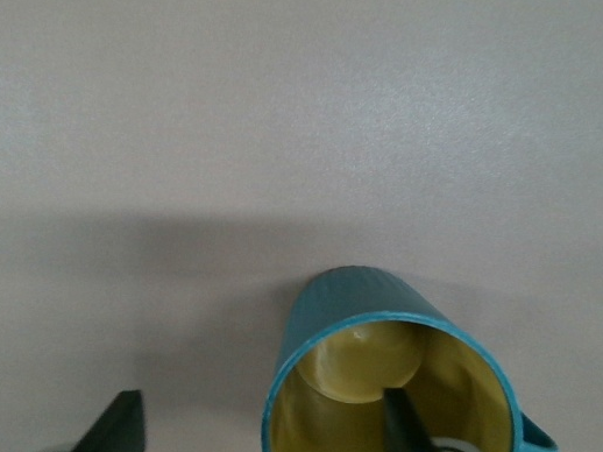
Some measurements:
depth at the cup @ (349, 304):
6.5 inches
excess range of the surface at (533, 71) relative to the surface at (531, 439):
2.4 inches
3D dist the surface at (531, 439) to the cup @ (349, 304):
3.1 inches
